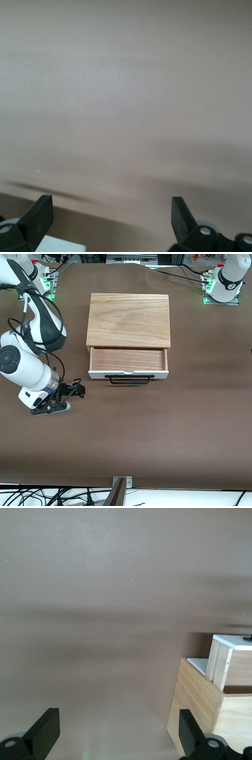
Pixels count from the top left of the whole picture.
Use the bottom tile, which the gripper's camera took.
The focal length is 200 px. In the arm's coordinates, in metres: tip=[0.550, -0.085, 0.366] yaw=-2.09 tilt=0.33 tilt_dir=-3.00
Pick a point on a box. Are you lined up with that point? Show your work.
Box: at (196, 710)
Where the gripper would land: (97, 612)
Error right in the image ~ 0.215 m
Error up in the image ~ -0.229 m
Image right, in the arm's axes = (cos(yaw), sin(yaw)) = (cos(-2.09), sin(-2.09)) = (-0.496, -0.868)
Image up, in the arm's axes = (-sin(yaw), cos(yaw)) = (0.868, -0.496)
Move = error right * image right + error up * image up = 0.215 * (-0.496, -0.868) + (-0.229) * (0.868, -0.496) = (-0.305, -0.073) m
Goal = tip + move = (0.550, -0.085) + (-0.305, -0.073) = (0.245, -0.158) m
Distance to move = sqrt((-0.305)**2 + (-0.073)**2) = 0.314 m
Lined up (within 0.02 m)? 0.314 >= 0.02, so no
